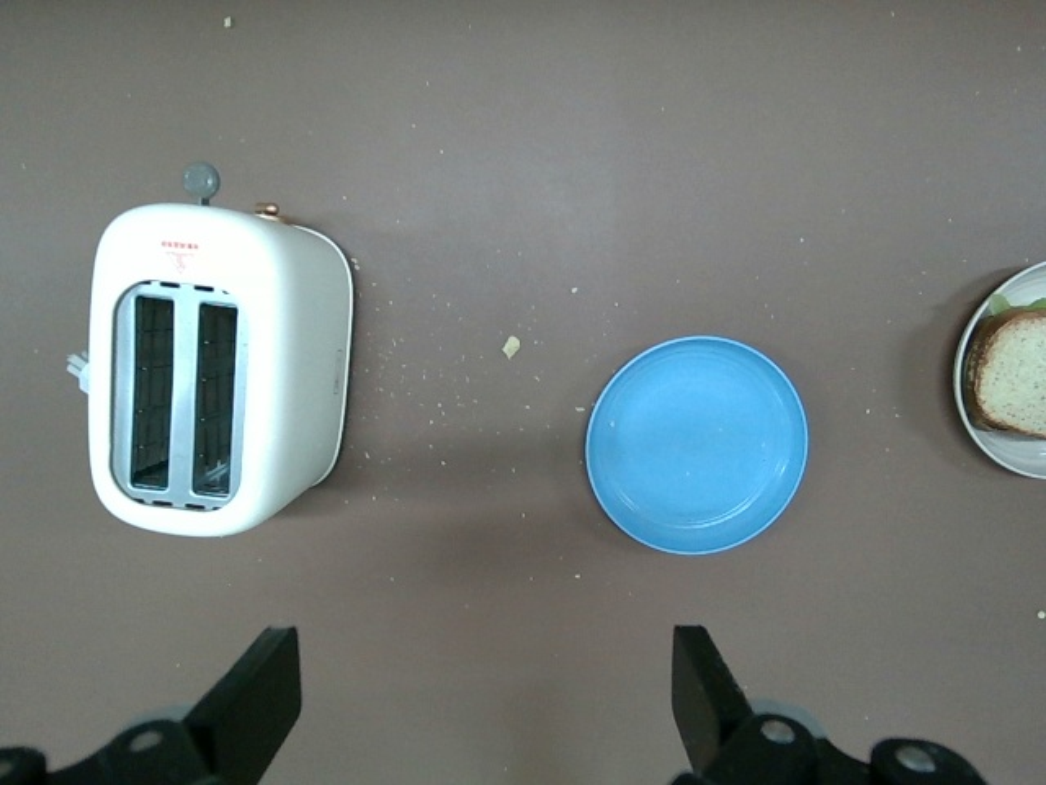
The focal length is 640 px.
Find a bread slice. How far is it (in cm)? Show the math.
Pixel: (1007, 344)
Opposite edges: (1005, 311), (1005, 430)
Size in the image = 430 − 311 = 119 px
True size ≈ 10.2 cm
Distance from the camera = focal length × true size ÷ size in the image = 640 × 10.2 ÷ 119 = 54.9 cm
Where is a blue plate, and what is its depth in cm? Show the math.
Pixel: (695, 445)
Opposite edges: (587, 445), (806, 445)
Size in the image = 806 − 587 = 219 px
True size ≈ 19.6 cm
Distance from the camera = focal length × true size ÷ size in the image = 640 × 19.6 ÷ 219 = 57.3 cm
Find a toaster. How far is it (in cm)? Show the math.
Pixel: (216, 375)
Opposite edges: (198, 536), (220, 208)
Size in the image = √((220 − 198)² + (536 − 208)²) = 329 px
True size ≈ 21.7 cm
Distance from the camera = focal length × true size ÷ size in the image = 640 × 21.7 ÷ 329 = 42.2 cm
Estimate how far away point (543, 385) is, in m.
0.574
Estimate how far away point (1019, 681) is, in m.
0.618
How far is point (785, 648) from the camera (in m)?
0.612
